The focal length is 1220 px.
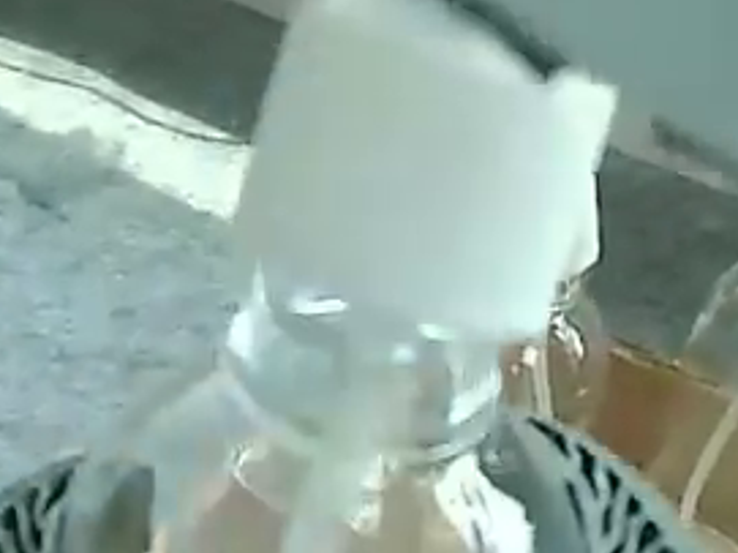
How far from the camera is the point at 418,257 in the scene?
0.270ft

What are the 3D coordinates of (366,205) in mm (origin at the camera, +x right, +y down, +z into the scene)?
(0, -5, 82)

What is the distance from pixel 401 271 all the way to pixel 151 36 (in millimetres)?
454

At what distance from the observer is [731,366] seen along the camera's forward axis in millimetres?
272

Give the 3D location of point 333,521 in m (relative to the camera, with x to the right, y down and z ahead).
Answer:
(-0.003, 0.018, 0.093)

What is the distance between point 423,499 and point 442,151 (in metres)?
0.029

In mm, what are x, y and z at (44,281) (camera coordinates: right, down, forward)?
(-99, 2, 375)

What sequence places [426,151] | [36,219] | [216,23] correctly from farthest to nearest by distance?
[216,23], [36,219], [426,151]

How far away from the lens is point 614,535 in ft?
0.334

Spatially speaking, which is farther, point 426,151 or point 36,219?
point 36,219

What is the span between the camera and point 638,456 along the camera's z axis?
0.341 metres

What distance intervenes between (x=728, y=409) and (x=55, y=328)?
0.192 m

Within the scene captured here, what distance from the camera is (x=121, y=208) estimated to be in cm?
41.2

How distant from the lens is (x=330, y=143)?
8.1 centimetres

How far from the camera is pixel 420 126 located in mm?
79

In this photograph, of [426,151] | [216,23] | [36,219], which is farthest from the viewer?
[216,23]

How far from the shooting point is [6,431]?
325mm

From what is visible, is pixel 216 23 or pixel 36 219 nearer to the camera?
pixel 36 219

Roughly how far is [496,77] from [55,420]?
0.274m

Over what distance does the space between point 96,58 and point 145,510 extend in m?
0.418

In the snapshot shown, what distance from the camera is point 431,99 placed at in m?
0.078
